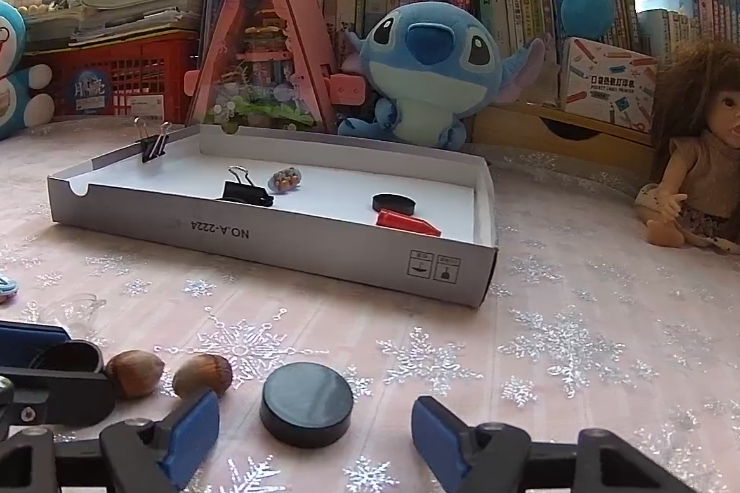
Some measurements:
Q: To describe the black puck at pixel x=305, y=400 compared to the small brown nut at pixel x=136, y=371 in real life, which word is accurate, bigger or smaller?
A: Bigger.
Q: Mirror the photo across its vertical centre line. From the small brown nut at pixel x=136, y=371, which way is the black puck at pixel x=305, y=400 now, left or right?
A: Left.
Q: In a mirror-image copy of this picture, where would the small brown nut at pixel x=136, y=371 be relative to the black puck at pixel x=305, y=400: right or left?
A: Right.
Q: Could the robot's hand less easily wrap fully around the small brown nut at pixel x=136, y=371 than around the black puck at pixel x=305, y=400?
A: No.
